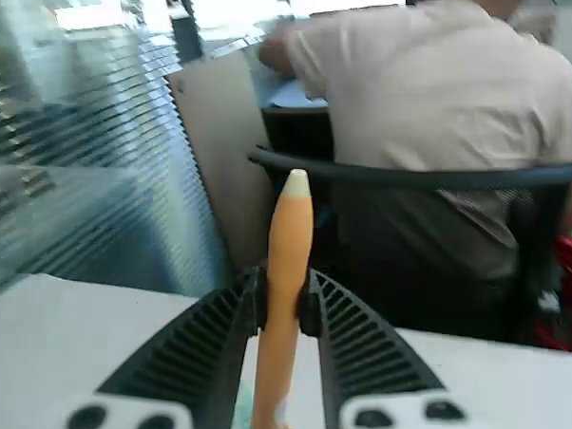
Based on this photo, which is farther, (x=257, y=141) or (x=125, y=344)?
(x=257, y=141)

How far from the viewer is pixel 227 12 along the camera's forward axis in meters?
1.28

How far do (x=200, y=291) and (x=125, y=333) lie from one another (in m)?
0.62

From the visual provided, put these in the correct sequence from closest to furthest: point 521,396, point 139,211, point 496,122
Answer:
1. point 521,396
2. point 496,122
3. point 139,211

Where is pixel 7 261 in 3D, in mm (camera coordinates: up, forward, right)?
(-82, 752, -484)

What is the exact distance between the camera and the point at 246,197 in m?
1.27

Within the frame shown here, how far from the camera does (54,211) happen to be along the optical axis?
2.712 feet

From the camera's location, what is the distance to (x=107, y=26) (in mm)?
896

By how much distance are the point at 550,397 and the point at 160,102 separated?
3.143 feet

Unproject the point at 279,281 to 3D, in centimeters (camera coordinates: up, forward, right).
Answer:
(-2.0, 13.2, -0.2)

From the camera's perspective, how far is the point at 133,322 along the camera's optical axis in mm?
625

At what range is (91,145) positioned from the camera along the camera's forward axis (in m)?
0.89

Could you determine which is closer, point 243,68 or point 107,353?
point 107,353

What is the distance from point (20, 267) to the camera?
772 mm

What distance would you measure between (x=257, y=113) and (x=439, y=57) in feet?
2.25

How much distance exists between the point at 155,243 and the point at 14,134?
0.41m

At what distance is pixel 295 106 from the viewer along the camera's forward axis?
4.501 ft

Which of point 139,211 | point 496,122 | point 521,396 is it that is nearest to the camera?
point 521,396

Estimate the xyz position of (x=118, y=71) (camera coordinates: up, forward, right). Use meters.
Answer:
(0.310, 0.931, -0.363)

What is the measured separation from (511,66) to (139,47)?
766 millimetres

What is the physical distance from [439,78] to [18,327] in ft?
2.44

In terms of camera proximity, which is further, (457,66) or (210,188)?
(210,188)

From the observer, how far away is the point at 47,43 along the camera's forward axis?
78.1 centimetres
